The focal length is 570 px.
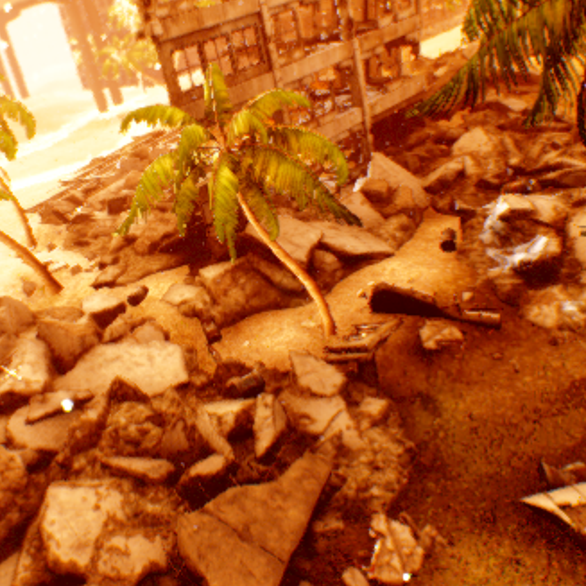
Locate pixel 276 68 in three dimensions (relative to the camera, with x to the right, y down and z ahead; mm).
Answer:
(-662, -8892, 21813)

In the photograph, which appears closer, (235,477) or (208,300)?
(235,477)

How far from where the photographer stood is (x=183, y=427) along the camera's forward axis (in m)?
14.0

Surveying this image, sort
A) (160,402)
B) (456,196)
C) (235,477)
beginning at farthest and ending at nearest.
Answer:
(456,196)
(160,402)
(235,477)

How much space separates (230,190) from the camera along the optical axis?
14.0 m

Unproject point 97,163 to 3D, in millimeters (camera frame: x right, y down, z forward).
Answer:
(-17118, -11282, 47045)

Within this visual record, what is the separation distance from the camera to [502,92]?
107 ft

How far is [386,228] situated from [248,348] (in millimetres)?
7672

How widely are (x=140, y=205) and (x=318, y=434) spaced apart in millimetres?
7252

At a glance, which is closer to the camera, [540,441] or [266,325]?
[540,441]

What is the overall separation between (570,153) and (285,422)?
1695cm

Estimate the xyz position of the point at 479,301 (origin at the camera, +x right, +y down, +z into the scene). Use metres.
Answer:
(5.58, 0.09, 19.32)

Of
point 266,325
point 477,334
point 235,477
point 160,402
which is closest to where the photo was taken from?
point 235,477

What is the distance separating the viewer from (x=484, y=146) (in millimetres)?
26058

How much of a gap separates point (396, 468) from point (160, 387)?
6.70 metres

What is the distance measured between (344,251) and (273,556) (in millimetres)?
11865

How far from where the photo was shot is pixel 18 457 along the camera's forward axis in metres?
13.6

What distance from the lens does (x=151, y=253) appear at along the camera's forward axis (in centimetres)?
2506

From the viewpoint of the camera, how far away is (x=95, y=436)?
1450 centimetres

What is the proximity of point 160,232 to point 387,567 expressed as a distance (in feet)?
58.5

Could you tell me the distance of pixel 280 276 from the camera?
68.1ft

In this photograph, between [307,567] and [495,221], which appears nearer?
[307,567]

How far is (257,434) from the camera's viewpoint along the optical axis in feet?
45.8
